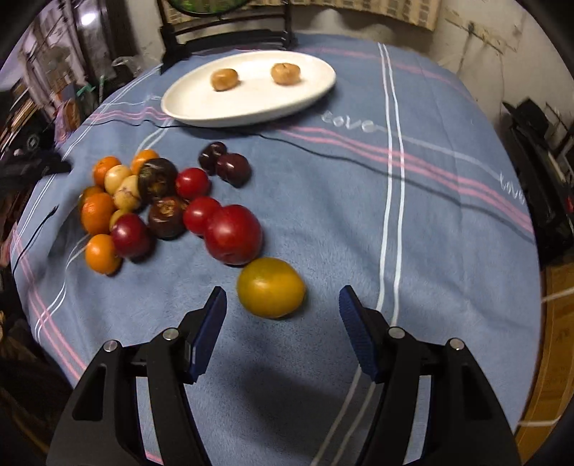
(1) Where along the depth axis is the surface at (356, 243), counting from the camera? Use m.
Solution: 0.161
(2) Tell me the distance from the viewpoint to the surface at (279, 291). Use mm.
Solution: 122
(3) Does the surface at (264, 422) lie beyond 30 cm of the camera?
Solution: nope
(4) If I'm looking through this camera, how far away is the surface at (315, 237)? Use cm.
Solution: 16.5
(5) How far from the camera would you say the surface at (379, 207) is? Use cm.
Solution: 17.5
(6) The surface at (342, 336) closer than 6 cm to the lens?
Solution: nope
